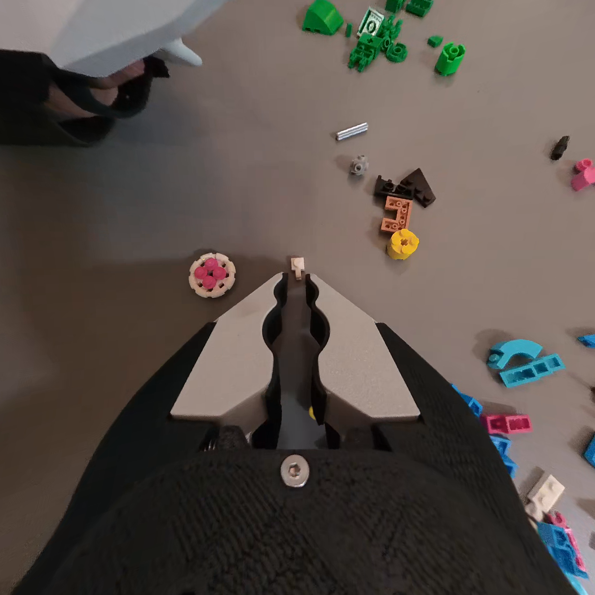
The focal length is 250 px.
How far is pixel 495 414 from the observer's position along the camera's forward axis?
0.430 feet

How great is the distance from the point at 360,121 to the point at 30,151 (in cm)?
24.6

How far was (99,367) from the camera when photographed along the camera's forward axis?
0.149 m

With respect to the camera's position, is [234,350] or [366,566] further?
[234,350]

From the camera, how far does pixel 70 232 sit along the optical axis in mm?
170

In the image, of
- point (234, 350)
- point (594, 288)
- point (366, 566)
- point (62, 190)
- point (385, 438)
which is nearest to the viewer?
point (366, 566)

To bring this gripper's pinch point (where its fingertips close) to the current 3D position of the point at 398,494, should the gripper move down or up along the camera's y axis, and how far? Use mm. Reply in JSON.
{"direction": "down", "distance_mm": 50}

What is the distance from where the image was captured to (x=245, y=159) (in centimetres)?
17.7

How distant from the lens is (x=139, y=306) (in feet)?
0.514

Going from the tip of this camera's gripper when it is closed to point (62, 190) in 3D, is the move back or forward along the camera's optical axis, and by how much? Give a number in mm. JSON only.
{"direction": "forward", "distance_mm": 25}

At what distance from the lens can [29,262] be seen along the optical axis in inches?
6.56

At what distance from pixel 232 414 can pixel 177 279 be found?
0.393 ft

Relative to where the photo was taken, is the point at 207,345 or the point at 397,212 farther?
the point at 397,212

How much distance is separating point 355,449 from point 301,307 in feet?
0.331

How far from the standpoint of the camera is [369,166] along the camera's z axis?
0.172 metres

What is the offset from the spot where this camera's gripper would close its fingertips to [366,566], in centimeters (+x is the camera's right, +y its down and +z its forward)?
(1.1, 5.6, -11.4)

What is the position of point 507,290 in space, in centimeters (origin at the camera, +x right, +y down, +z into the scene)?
(12.5, -0.4, 14.9)

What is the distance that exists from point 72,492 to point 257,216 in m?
0.189

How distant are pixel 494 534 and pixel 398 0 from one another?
1.022ft

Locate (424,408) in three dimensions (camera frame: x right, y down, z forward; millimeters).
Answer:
(33, 29, 66)

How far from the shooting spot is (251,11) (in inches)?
8.23

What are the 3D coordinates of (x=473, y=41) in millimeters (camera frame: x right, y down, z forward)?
(135, -196, 191)

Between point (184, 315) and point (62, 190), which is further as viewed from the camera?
point (62, 190)

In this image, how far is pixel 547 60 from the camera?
184 millimetres

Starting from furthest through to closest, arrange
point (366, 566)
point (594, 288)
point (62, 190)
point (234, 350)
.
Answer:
1. point (62, 190)
2. point (594, 288)
3. point (234, 350)
4. point (366, 566)

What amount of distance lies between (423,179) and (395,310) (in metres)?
0.089

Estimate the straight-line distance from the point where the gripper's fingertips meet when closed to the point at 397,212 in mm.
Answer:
75
